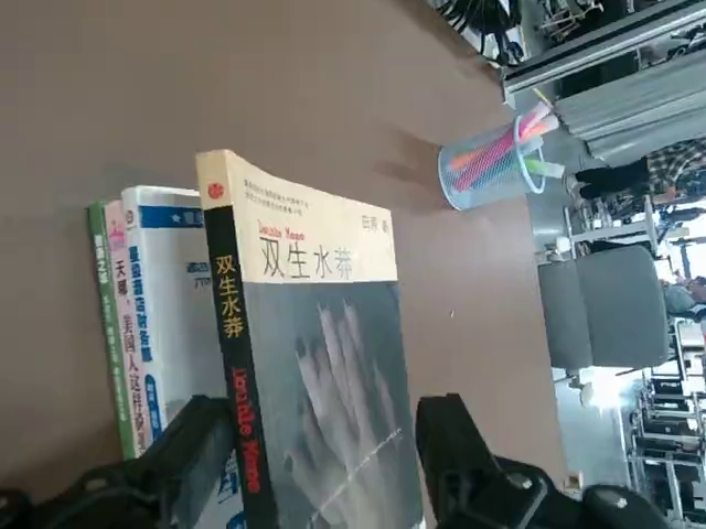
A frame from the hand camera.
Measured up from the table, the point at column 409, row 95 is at 0.000 m.
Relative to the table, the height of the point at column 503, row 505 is 0.183 m.
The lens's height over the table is 0.220 m.
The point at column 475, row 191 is 0.033 m above the table.
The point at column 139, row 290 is 0.039 m above the table.
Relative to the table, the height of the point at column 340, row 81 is 0.000 m.
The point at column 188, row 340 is 0.045 m above the table.
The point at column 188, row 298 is 0.045 m above the table.
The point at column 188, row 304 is 0.045 m above the table.
